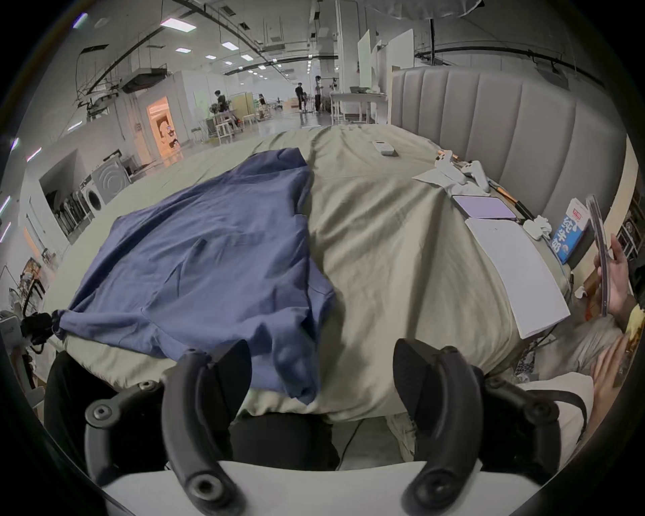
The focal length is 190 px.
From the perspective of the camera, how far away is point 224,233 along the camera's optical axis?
0.268 m

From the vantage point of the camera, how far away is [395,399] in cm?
12.3

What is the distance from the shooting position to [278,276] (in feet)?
0.643

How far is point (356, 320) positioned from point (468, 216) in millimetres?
281

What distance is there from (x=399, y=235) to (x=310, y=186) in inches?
7.75

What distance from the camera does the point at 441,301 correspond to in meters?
0.174

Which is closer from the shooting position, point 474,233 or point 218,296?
point 218,296

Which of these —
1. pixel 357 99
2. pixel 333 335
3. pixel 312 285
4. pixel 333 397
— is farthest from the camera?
pixel 357 99

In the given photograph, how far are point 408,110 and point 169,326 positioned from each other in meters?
1.098

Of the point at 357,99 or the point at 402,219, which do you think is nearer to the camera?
the point at 402,219

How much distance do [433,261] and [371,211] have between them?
0.121m

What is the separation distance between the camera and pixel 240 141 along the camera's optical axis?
81.3 cm

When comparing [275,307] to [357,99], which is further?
[357,99]

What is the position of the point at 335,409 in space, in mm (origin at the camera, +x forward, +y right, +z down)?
(124, 11, 124)

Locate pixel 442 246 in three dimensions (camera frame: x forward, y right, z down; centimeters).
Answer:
(22.7, 16.3, -1.5)

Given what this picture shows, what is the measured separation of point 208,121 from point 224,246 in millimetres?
7031

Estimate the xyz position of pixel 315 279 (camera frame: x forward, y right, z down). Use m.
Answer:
(0.196, -0.007, 0.022)

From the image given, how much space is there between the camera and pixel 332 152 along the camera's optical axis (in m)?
0.498

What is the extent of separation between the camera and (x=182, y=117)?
163.07 inches

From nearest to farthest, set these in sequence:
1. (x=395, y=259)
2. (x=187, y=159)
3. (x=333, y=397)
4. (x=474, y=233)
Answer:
(x=333, y=397), (x=395, y=259), (x=474, y=233), (x=187, y=159)

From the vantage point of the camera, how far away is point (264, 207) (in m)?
0.303

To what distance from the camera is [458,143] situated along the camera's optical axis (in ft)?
1.522

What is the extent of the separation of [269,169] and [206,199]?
0.526ft
